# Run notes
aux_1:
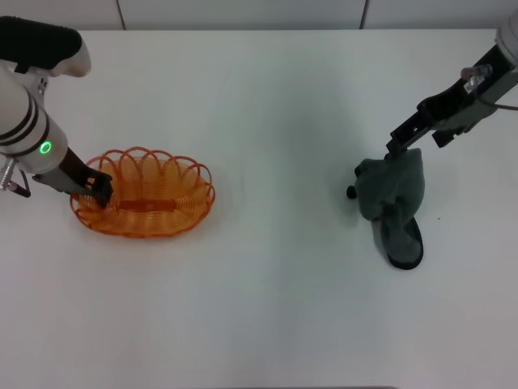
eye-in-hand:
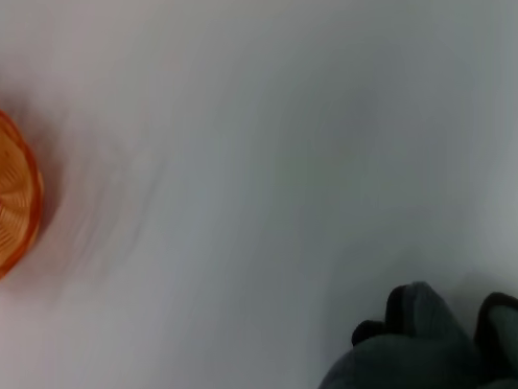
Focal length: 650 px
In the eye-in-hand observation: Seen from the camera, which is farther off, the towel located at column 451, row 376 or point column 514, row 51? point column 514, row 51
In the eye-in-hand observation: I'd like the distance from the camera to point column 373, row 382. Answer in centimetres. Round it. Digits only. 25
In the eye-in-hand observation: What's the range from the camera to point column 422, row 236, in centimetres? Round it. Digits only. 31
